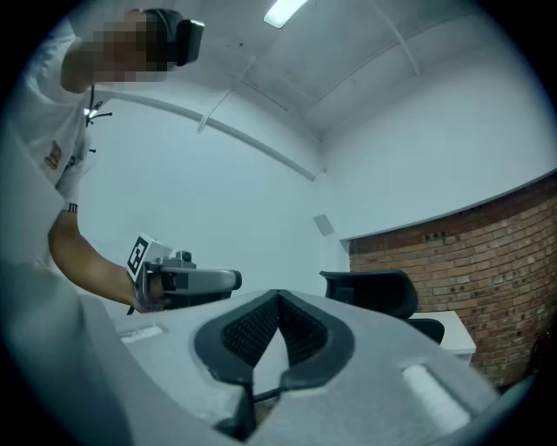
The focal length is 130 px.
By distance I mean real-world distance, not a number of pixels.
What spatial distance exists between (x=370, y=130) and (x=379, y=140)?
0.774 feet

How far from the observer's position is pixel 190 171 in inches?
30.76

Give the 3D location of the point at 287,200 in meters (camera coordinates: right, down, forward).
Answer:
(0.080, -0.204, 1.234)

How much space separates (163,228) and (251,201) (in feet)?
2.091

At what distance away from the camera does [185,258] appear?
0.628 feet

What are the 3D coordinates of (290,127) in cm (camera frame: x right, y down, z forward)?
(14.5, -124.1, 150.3)

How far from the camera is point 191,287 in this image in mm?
129

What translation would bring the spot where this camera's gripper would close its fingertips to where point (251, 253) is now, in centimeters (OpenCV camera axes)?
(-18.7, 16.6, 80.4)

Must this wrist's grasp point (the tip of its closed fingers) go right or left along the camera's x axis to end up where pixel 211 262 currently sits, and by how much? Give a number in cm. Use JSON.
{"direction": "left", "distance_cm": 41.1}

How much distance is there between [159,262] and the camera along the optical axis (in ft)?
0.451

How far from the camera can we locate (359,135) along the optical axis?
1.346 meters

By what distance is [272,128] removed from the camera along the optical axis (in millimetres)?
1304

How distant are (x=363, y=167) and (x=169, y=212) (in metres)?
1.797

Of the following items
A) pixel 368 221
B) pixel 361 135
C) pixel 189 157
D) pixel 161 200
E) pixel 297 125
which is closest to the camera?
pixel 161 200

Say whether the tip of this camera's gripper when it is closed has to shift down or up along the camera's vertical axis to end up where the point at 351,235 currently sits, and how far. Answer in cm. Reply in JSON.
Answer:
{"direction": "down", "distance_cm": 8.2}

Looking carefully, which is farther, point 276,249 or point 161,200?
point 276,249

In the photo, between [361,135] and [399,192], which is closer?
[399,192]

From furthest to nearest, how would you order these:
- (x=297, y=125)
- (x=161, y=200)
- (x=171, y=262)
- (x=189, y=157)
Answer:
(x=297, y=125) → (x=189, y=157) → (x=161, y=200) → (x=171, y=262)

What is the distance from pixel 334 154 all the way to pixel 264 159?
1.073m

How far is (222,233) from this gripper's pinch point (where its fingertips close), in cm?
80.7

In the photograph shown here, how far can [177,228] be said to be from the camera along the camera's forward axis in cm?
66.8

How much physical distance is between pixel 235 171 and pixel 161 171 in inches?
21.29

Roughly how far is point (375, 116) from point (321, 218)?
60.78 inches

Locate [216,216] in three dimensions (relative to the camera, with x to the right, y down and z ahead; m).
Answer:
(-0.419, -0.038, 0.825)

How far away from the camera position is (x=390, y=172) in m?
1.010

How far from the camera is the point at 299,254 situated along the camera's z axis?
1158 millimetres
